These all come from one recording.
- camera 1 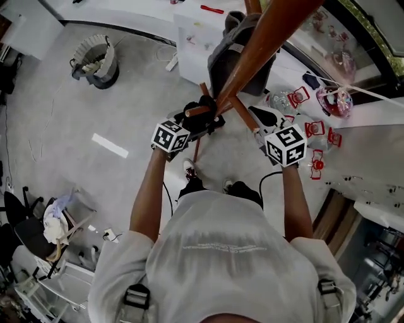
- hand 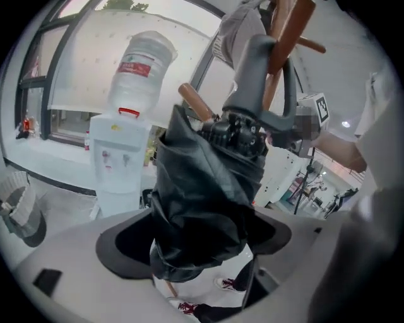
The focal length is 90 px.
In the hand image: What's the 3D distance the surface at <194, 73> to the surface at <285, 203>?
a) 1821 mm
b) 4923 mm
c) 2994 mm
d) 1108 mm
c
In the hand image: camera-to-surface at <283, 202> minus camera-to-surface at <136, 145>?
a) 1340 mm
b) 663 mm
a
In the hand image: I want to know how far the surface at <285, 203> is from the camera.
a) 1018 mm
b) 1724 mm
b
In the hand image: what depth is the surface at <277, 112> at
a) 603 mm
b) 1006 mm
b
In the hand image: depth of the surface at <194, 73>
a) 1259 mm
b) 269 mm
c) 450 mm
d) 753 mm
d
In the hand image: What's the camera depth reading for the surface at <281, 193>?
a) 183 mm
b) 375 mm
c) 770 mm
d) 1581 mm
d
